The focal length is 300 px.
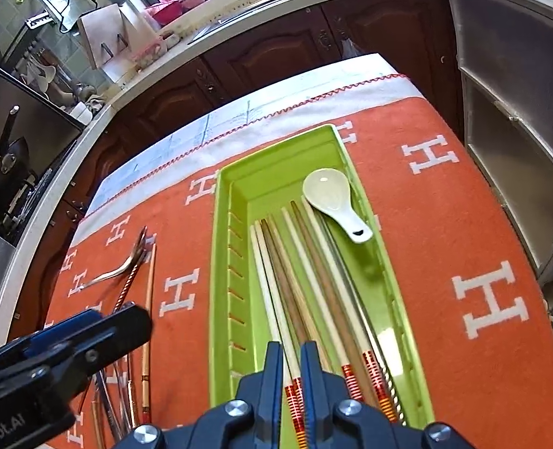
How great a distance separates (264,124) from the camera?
1.324ft

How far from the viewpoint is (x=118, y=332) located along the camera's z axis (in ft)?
0.366

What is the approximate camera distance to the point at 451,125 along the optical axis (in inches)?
35.40

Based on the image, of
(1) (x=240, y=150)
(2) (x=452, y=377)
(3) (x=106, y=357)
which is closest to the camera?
(3) (x=106, y=357)

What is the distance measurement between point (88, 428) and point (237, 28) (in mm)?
914

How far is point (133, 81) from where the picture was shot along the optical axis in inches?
36.01

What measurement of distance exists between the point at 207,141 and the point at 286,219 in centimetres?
25.8

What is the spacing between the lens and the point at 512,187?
65.2 centimetres

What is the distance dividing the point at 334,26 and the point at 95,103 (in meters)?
0.856

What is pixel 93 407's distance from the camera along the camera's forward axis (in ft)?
0.756

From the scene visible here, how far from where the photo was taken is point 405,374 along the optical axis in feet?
0.477

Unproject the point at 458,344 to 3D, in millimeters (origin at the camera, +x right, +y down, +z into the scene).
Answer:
(111, 69, 144)

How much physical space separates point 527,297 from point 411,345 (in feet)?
0.339

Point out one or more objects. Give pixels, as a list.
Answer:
- red-banded chopstick (295,396)

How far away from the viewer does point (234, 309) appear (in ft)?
0.667

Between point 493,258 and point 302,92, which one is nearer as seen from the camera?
point 493,258

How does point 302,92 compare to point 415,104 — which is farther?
point 302,92

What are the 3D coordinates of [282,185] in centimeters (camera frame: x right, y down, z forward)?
(0.5, -3.9, 29.3)
